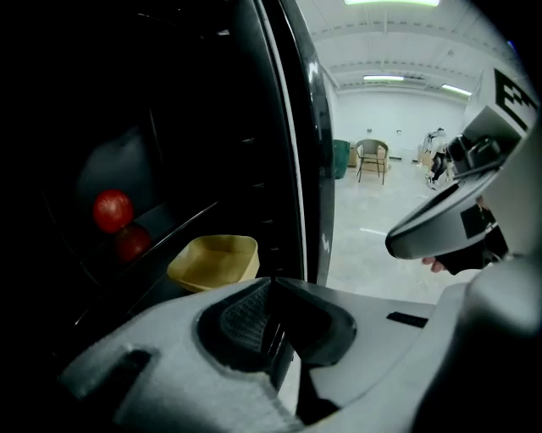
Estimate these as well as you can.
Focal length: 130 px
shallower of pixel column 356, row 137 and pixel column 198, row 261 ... pixel column 198, row 261
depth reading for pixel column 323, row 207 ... 0.199 m
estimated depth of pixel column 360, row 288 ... 0.522 m
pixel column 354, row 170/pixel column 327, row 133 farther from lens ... pixel column 354, row 170
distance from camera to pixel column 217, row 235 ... 0.254 m
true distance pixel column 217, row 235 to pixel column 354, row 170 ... 2.942 m
